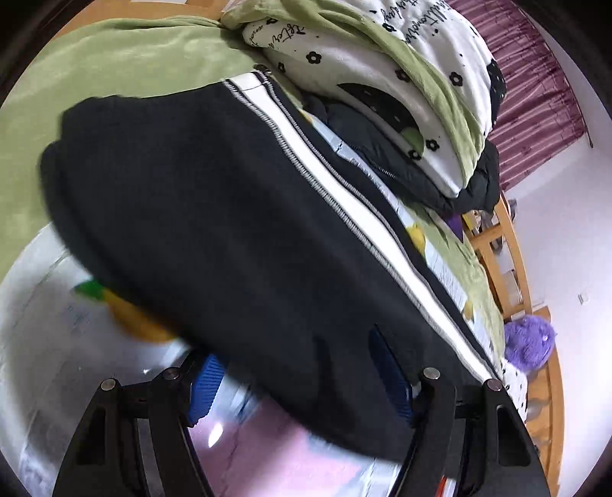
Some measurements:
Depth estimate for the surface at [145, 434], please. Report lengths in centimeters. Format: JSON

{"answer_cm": 6.5}

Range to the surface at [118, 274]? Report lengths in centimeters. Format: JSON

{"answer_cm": 8.2}

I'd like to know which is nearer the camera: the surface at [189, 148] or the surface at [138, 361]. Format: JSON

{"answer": "surface at [138, 361]"}

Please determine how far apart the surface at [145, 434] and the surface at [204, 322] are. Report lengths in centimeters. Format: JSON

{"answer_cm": 6.4}

